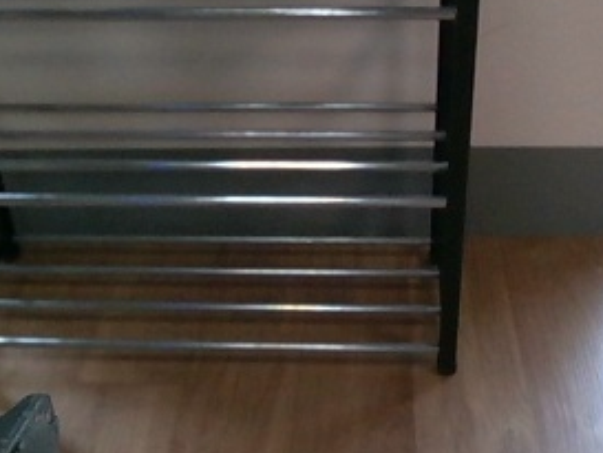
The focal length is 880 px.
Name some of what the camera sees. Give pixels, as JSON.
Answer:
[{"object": "rack", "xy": [177, 45]}]

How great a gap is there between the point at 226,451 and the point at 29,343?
0.243 m

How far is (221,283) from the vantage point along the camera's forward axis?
3.103 ft

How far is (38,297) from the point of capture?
0.945m

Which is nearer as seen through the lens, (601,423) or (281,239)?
(601,423)

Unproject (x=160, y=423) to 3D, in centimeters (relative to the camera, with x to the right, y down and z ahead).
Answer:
(-12.6, 17.6, 79.6)

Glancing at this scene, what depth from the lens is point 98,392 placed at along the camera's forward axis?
2.723ft

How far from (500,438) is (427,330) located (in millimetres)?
153

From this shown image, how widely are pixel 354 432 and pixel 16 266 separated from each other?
423mm

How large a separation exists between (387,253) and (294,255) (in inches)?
4.05

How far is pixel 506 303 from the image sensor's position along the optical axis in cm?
90.3

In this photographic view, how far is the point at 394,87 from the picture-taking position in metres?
0.949

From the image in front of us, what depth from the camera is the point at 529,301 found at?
904 mm

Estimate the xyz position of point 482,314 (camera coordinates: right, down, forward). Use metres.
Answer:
(0.186, 0.090, 0.892)

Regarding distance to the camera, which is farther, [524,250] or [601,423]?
[524,250]

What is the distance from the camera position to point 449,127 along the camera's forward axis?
0.717 meters

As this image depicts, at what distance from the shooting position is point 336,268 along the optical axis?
3.127 ft
